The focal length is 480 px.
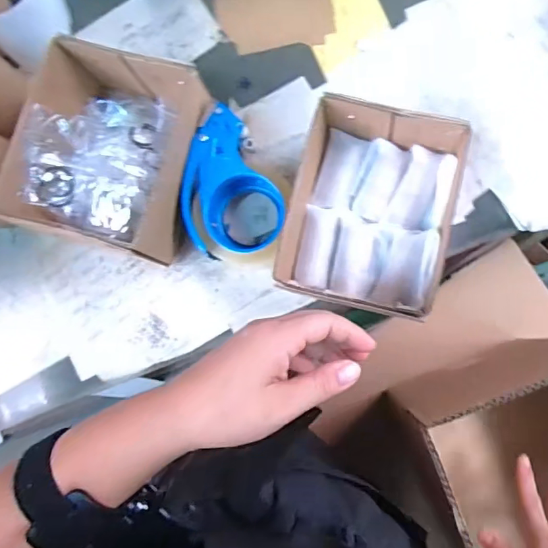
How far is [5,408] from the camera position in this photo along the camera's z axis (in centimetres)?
54.7

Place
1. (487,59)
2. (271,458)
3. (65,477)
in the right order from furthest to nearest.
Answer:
1. (487,59)
2. (271,458)
3. (65,477)

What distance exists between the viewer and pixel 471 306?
703 mm

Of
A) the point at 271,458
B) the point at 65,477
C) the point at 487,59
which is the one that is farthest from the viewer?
the point at 487,59

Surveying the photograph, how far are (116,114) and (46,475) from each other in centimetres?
39.7

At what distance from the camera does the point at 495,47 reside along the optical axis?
0.52m

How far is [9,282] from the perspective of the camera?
564 mm

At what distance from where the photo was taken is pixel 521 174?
0.50m

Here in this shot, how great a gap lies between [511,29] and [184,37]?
1.233 feet

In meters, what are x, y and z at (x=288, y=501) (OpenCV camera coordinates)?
(0.015, 0.183, 0.388)

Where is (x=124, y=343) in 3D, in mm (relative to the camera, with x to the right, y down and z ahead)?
(-150, 74, 537)

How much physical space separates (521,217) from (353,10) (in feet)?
0.99

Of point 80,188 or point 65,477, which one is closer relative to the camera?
point 65,477

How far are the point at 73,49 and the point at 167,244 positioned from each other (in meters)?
0.21

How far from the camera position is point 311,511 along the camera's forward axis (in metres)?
0.39

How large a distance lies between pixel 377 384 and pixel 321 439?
117mm

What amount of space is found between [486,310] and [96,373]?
1.750ft

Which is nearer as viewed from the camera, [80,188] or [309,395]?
[309,395]

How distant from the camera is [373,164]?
19.49 inches

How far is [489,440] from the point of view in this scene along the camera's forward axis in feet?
1.77

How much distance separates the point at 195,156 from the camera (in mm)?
499

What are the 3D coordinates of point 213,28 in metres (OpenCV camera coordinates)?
(-0.063, -0.282, 0.578)

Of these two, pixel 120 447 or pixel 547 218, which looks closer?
pixel 120 447
